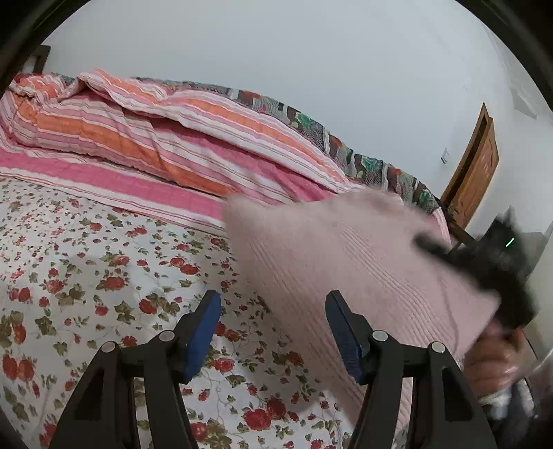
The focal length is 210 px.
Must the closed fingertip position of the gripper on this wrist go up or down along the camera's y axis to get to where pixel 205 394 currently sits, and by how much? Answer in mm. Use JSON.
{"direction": "down", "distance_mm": 92}

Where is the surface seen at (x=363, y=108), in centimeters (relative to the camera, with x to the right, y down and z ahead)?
(36.8, -53.5, 69.2)

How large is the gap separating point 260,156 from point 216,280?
263 mm

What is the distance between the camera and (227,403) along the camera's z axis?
0.136 metres

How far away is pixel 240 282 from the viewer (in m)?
0.293

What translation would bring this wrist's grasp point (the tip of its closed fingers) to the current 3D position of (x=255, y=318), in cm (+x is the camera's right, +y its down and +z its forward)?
(-2.1, 6.0, 11.6)

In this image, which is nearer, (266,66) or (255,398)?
(255,398)

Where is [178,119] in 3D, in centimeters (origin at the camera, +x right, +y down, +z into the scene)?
(-17.0, -21.7, 31.1)

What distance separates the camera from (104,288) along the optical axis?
0.164m

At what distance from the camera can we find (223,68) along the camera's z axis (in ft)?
1.645

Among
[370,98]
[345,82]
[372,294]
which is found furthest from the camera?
[370,98]

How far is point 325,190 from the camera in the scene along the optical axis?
487 mm

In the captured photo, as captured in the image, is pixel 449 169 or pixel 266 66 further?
pixel 449 169

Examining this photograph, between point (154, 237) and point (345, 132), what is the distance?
0.777m

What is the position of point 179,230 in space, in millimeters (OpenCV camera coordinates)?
(-151, -15, 319)

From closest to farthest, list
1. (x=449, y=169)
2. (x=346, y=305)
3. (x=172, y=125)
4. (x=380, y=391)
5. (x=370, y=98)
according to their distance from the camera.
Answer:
(x=380, y=391), (x=346, y=305), (x=172, y=125), (x=370, y=98), (x=449, y=169)

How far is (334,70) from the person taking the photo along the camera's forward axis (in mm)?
570

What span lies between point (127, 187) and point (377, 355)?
41.6 centimetres

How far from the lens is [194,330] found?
0.257ft

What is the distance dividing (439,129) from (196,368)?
1492mm

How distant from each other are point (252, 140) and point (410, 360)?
16.24 inches

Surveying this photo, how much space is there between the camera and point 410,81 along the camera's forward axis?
653 millimetres

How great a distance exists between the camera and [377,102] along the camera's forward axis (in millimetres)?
688

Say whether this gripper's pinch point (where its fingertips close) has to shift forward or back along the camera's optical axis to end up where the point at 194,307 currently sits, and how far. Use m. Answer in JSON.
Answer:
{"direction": "forward", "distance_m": 0.085}

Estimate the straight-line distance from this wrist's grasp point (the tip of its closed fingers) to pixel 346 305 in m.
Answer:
0.049

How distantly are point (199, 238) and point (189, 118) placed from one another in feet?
0.727

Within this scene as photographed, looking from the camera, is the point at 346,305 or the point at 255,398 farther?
the point at 255,398
